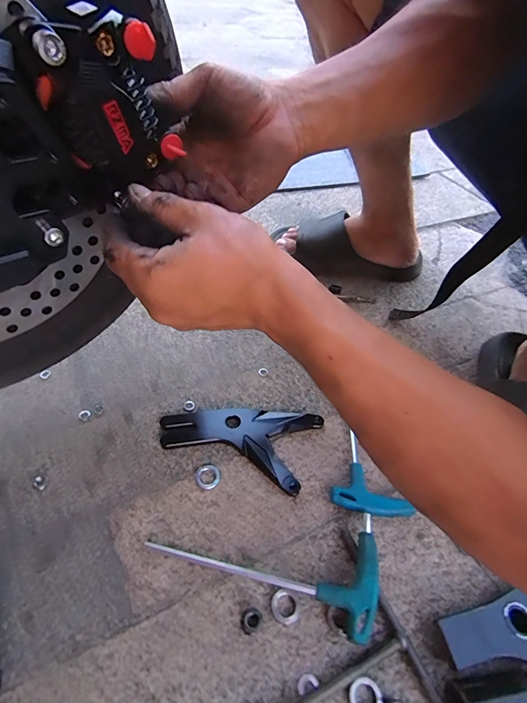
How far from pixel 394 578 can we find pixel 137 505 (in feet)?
0.80

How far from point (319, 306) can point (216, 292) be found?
0.06 meters

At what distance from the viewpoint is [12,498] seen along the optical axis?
0.36 meters

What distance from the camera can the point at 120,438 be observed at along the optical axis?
15.95 inches

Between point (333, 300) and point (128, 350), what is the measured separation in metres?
0.35

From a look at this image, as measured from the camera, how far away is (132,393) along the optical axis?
0.44 m

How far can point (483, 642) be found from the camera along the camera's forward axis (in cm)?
29.2

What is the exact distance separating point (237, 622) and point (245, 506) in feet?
0.30

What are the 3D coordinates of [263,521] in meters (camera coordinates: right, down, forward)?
(0.000, 0.161, 0.361)

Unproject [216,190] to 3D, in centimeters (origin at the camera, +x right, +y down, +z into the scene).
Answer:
(-3.5, -12.2, 28.7)

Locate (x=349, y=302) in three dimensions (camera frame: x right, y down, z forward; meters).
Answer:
(0.130, -0.075, 0.578)

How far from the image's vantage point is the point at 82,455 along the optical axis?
0.39 metres

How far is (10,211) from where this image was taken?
21.1 centimetres

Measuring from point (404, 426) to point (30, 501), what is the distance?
349 mm

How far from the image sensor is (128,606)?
0.31 meters

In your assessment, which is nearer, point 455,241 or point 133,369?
point 133,369

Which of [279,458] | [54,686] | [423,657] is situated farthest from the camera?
[279,458]

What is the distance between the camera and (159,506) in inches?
14.25

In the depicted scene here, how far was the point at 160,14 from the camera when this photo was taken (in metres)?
0.26

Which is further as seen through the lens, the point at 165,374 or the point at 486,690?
the point at 165,374

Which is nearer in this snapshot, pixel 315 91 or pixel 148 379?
pixel 315 91

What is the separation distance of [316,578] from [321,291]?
0.26m

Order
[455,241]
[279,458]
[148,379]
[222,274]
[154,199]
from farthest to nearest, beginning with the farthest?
[455,241] > [148,379] > [279,458] > [154,199] > [222,274]
